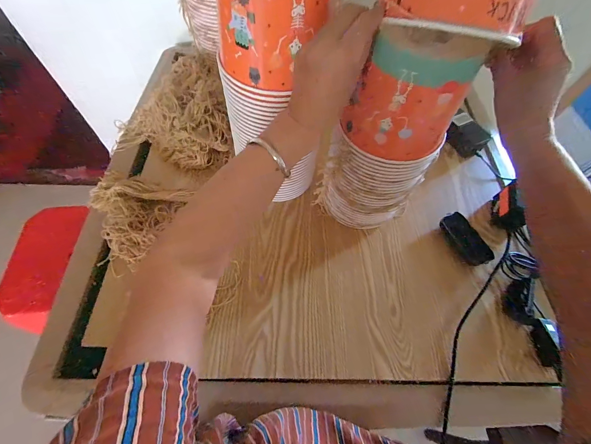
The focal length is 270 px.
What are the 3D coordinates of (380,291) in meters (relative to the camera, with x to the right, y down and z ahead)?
(0.154, 0.126, 0.494)

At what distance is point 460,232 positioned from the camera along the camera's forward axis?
0.539m

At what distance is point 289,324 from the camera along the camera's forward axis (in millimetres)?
462

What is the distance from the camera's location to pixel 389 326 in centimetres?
46.8

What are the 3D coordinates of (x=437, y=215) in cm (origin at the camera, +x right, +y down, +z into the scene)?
(29.8, -1.3, 56.9)

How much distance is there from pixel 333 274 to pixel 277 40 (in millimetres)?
373

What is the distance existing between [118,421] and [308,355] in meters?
0.327

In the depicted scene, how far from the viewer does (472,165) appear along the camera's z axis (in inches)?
25.35

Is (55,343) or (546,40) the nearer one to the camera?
(546,40)

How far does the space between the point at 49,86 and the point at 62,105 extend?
0.226ft

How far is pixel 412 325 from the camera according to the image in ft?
1.534

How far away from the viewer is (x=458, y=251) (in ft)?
1.730

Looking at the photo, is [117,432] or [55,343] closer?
[117,432]

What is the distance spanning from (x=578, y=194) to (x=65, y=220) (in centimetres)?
110.1

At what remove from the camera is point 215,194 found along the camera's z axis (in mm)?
570

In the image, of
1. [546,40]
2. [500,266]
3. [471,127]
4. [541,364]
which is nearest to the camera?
[546,40]

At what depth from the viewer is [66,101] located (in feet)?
3.512

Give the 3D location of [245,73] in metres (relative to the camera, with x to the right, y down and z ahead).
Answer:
(-0.063, -0.185, 0.341)

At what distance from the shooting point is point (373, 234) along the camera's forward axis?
54.9 cm

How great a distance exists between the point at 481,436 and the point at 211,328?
43.1 centimetres

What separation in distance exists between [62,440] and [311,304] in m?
0.366

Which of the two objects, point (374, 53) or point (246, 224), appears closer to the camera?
point (374, 53)

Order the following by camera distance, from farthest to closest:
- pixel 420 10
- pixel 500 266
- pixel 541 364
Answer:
pixel 500 266, pixel 541 364, pixel 420 10
